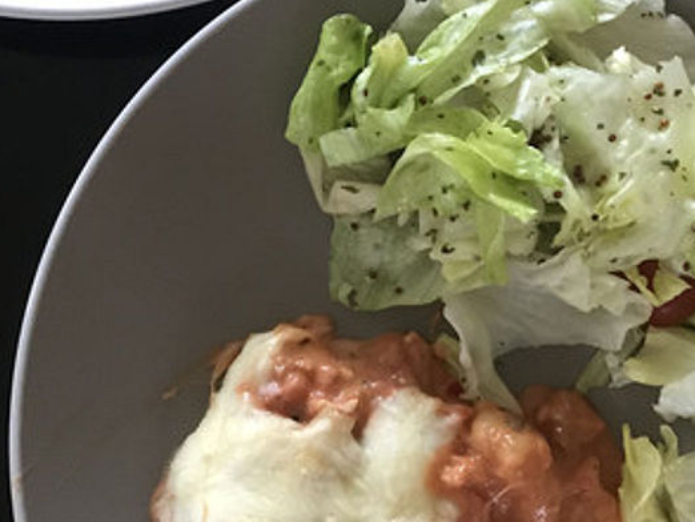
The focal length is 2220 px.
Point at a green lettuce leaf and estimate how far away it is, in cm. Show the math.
Position in the image: (541, 317)
Edges: (461, 341), (637, 293)
Size in pixels = sqrt((637 - 461)^2 + (341 - 293)^2) = 182 px
True size ≈ 4.6 cm
Depth = focal length * true size / size in pixels = 2220 * 4.6 / 182 = 56.1 cm
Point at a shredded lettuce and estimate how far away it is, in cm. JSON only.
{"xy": [602, 191], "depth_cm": 54.0}
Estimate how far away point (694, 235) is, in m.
0.54
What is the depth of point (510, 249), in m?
0.55
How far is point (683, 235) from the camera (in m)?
0.54
